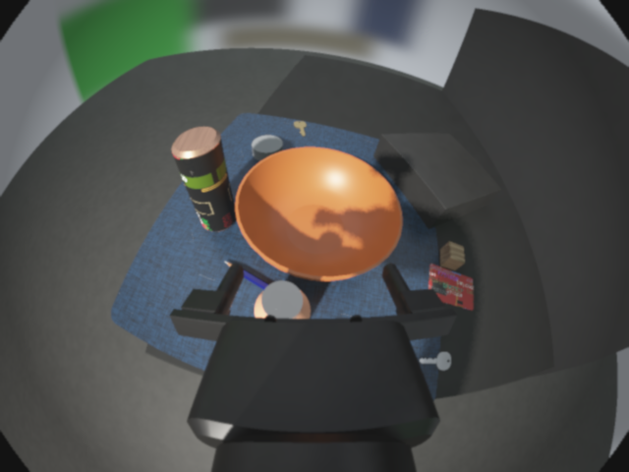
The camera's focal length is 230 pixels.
Along the viewing direction, how far away is the card at pixel (451, 286)?
a: 28.9 cm b: 42.9 cm c: 63.7 cm
a
distance camera the bowl at pixel (318, 213)
a: 63.7 cm b: 16.5 cm c: 32.4 cm
c
The bottle at pixel (282, 302) or the can at pixel (205, 176): which one is farther away from the camera?
a: the bottle b: the can
b
Of the cube at pixel (452, 256) and the key at pixel (438, 361), is the latter farther from the camera?
a: Yes b: No
b
Is the camera closer to the cylinder at pixel (266, 147) than to the spot at pixel (189, 457)?
a: No b: Yes
b
